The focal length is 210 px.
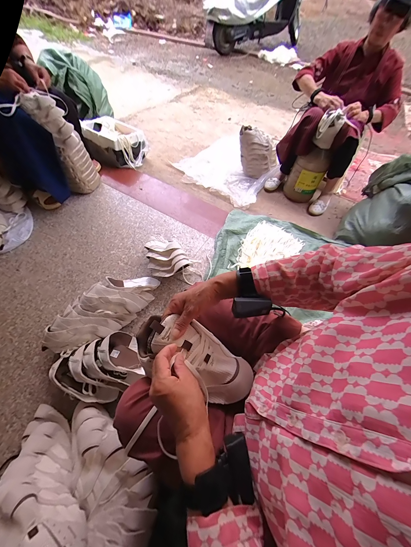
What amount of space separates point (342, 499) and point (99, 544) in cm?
62.8

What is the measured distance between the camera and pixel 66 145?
103.9 cm

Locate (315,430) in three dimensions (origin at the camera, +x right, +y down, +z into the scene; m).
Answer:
(0.113, 0.161, 0.214)

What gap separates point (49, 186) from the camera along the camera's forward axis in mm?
1074

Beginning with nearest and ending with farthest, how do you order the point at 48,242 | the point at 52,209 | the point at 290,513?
the point at 290,513 → the point at 48,242 → the point at 52,209

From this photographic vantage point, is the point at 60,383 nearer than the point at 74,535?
No

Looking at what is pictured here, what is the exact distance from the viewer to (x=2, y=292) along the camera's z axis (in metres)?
0.928

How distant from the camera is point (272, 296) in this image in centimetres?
39.1

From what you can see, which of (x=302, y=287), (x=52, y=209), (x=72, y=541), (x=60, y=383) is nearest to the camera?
(x=302, y=287)

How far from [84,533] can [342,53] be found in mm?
2466

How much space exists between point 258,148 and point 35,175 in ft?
4.344

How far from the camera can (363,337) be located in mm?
234

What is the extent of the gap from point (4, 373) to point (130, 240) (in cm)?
72.7

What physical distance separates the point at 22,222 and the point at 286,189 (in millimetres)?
1649

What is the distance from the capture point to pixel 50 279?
969 millimetres

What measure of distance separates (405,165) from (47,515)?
1.778m

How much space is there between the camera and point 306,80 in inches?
51.13

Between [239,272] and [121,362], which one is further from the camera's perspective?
[121,362]

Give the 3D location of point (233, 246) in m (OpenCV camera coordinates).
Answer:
(0.148, -0.139, 1.090)

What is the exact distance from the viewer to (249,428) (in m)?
0.314

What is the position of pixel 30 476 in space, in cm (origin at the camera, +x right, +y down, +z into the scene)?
(-44.1, 51.4, 52.7)

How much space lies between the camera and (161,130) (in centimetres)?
187.8

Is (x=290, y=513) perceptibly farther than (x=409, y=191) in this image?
No
